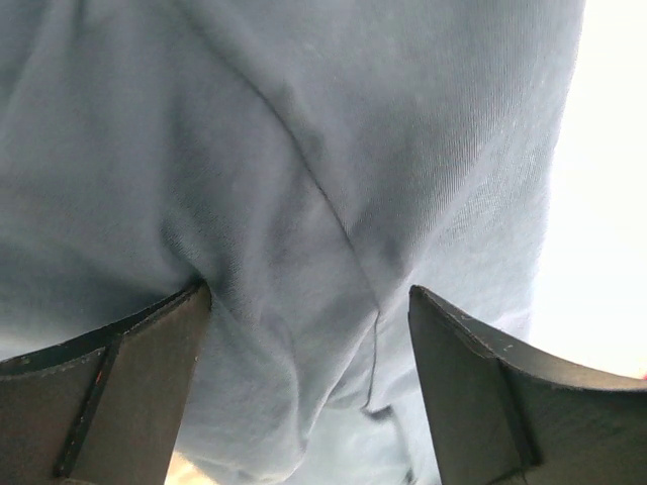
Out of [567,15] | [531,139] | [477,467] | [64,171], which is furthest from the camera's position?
[531,139]

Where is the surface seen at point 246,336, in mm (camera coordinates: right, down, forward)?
(-29, 35, 152)

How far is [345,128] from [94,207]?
0.078 m

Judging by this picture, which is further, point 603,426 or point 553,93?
point 553,93

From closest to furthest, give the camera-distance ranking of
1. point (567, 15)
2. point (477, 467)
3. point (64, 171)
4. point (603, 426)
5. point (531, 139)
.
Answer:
1. point (603, 426)
2. point (477, 467)
3. point (64, 171)
4. point (567, 15)
5. point (531, 139)

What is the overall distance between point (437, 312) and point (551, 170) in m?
0.105

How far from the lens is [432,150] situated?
135 millimetres

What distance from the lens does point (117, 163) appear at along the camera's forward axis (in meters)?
0.110

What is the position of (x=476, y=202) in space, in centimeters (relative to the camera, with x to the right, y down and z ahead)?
(6.3, -1.7, 16.1)

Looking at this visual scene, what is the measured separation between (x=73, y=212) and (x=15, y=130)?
0.079 ft

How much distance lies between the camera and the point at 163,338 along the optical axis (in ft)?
0.358

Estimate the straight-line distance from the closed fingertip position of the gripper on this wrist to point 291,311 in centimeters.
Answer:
1.3

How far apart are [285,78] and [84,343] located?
8.5 cm

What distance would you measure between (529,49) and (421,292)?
88 millimetres

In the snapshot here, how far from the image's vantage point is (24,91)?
0.096m

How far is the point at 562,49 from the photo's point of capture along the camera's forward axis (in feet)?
0.439

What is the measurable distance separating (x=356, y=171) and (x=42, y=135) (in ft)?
0.297

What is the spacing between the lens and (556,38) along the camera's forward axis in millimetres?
131

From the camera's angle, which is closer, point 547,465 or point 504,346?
point 547,465

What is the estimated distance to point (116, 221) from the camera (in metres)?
0.115

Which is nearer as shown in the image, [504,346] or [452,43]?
[504,346]

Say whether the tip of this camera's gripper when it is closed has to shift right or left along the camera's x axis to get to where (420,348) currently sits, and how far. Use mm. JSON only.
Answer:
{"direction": "right", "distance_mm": 38}

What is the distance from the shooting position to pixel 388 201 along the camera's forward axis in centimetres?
14.2

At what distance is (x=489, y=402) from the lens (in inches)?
3.00

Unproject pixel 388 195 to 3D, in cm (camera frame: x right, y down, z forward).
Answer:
(2.4, -1.8, 14.1)

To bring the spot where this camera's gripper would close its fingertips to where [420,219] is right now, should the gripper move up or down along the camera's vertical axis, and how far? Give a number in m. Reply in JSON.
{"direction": "up", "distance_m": 0.027}

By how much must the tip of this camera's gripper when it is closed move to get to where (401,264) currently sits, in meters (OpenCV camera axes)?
(0.037, -0.010, 0.004)
